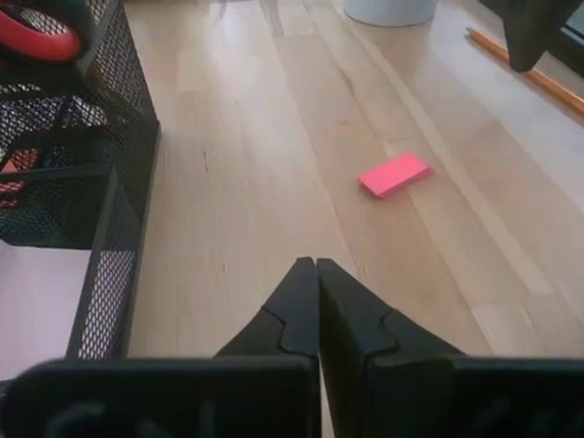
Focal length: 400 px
<question>Depth of the pink eraser at (x=394, y=174) from the viewer (inches)? Digits only.</question>
<answer>9.9</answer>
<question>How far away from the viewer does the spot at pixel (x=12, y=144) sit (inches)? Digits only.</question>
<answer>10.0</answer>
<question>From where this photo was taken, how far away is the spot at pixel (x=431, y=79) (inches)? Digits only.</question>
<answer>13.3</answer>
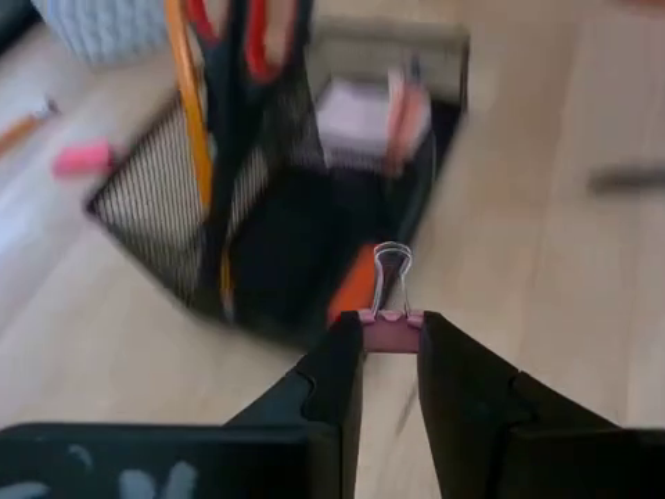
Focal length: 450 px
<question>Depth of the spot at pixel (x=381, y=325) from the viewer (inches)? Digits only.</question>
<answer>4.2</answer>
<question>How far away from the viewer does the pink binder clip at (x=392, y=312) sit (inches)? Digits only.</question>
<answer>4.3</answer>
<question>From where this photo was taken, how far away is the spot at pixel (x=312, y=191) (inches)? Digits only.</question>
<answer>11.0</answer>
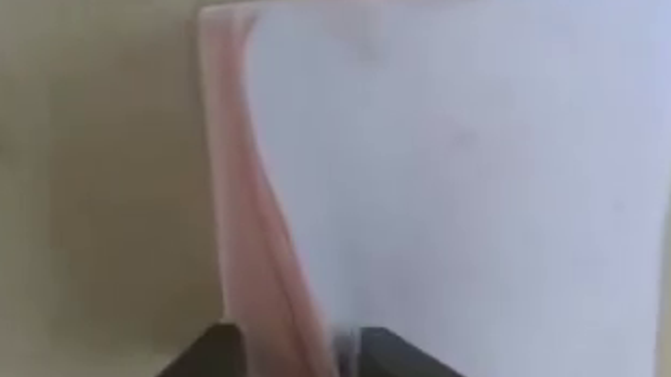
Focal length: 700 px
<question>Depth of the pink sticky-note block at (x=462, y=172) from the viewer (inches)? Digits only.</question>
<answer>4.2</answer>
<question>How far away from the viewer does the spot at pixel (x=646, y=150) sit (inches)? Digits only.</question>
<answer>4.8</answer>
<question>From where this photo was taken, how far away is the spot at pixel (x=665, y=319) (inches)? Digits only.</question>
<answer>5.3</answer>
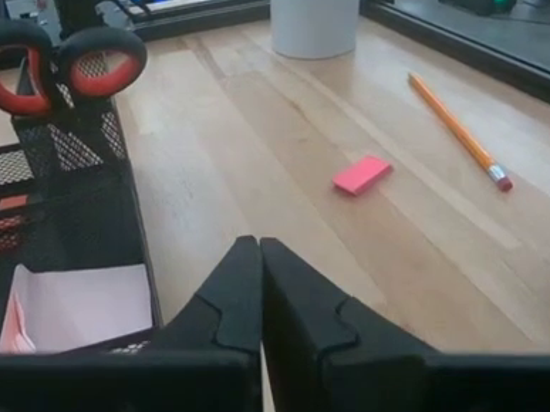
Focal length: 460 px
<question>Depth of the spot at pixel (x=381, y=4) from the viewer (inches)? Digits only.</question>
<answer>24.1</answer>
<question>How far away from the viewer does the spot at pixel (x=354, y=309) sit (inches)? Digits only.</question>
<answer>2.9</answer>
<question>From where this photo was taken, how far away is the spot at pixel (x=515, y=370) (inches)? Digits only.</question>
<answer>1.5</answer>
